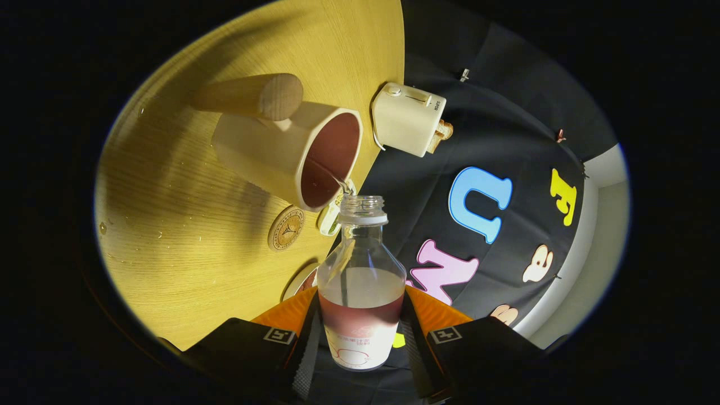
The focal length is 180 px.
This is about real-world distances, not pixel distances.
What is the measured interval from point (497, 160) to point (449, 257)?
1.817 ft

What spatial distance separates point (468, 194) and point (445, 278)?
40.7 cm

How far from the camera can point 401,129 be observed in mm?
400

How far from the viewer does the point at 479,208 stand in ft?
2.18

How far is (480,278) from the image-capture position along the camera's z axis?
25.29 inches

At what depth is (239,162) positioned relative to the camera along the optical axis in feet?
0.30

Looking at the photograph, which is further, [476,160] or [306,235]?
[476,160]

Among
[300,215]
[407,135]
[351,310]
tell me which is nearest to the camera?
[351,310]

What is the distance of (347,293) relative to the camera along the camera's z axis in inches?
3.78

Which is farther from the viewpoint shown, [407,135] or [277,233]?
[407,135]

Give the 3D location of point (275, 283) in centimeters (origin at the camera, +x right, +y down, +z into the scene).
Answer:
(-15.7, 14.7, 26.9)

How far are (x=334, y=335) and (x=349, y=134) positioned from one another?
172mm

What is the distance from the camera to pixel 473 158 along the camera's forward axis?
2.233 feet

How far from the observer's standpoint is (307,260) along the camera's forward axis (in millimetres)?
370

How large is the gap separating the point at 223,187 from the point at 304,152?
0.13m

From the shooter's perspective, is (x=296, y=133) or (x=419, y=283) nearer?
(x=296, y=133)

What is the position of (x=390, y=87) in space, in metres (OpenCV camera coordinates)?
(0.057, -0.331, 0.341)

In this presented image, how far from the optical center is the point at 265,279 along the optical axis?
24.1cm

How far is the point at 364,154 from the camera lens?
0.49 m

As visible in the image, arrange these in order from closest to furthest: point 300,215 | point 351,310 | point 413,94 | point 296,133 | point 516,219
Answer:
point 296,133 < point 351,310 < point 300,215 < point 413,94 < point 516,219

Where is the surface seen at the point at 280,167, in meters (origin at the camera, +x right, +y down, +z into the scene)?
(-0.040, -0.023, 0.079)

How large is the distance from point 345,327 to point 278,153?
0.12 meters

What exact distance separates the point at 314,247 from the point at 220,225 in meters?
0.25
